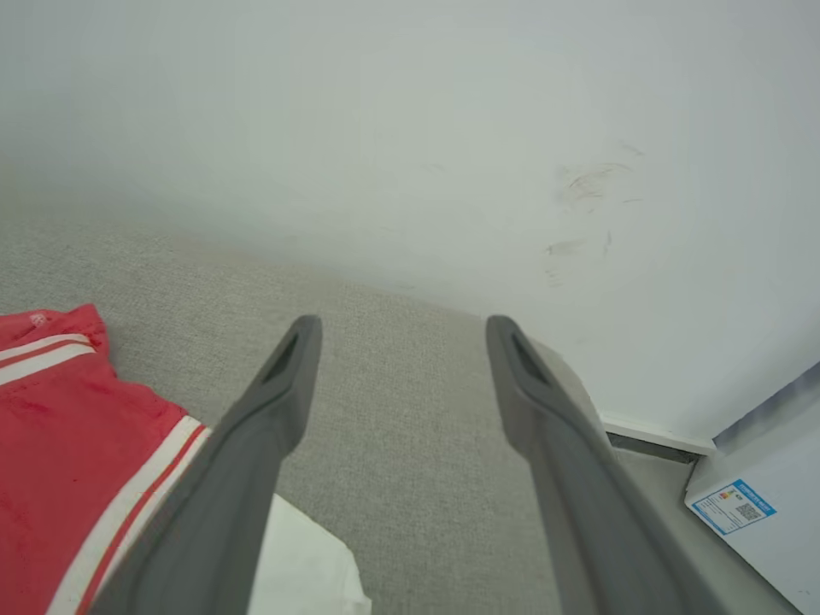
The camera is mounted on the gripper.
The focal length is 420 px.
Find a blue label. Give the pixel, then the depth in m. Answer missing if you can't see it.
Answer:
<737, 505>, 0.71 meters
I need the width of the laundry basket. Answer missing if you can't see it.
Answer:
missing
